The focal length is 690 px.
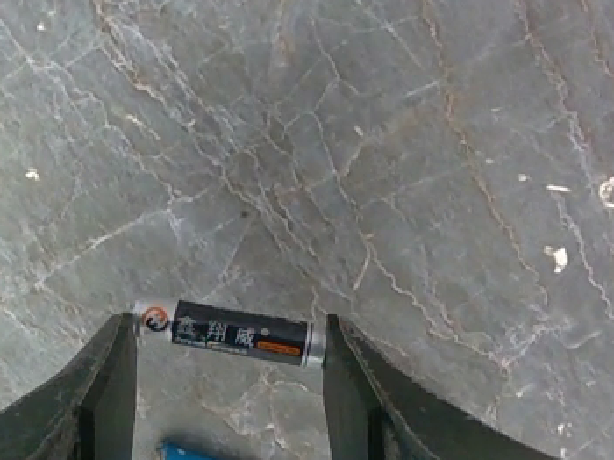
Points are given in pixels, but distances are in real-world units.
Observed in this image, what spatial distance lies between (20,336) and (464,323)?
0.423ft

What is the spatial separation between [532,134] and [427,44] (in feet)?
0.141

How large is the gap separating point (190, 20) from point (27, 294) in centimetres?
7.8

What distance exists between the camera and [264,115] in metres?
0.173

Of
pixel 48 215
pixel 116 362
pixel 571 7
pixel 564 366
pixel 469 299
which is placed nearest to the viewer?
pixel 116 362

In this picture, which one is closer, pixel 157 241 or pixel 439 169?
pixel 157 241

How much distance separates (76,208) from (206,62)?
1.87 inches

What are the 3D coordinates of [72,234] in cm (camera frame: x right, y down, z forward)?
(-5.8, 0.1, 16.6)

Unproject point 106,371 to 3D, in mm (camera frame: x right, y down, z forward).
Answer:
(-32, 22, 106)

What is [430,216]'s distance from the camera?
0.198 meters

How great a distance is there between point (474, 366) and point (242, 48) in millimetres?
123

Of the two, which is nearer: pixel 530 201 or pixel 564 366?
pixel 530 201

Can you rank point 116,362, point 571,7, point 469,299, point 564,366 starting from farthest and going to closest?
1. point 564,366
2. point 469,299
3. point 571,7
4. point 116,362

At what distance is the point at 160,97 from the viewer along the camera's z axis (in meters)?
0.163

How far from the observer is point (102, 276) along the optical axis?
0.563ft

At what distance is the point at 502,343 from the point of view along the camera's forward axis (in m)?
0.221

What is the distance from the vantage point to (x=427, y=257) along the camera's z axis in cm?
20.2

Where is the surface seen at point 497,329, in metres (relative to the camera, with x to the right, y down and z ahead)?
(0.059, 0.031, 0.219)

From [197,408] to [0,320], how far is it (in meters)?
0.060

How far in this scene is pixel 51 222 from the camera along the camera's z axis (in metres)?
0.163

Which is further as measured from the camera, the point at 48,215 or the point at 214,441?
the point at 214,441

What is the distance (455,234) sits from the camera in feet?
0.663

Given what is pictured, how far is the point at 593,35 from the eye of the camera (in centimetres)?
19.6
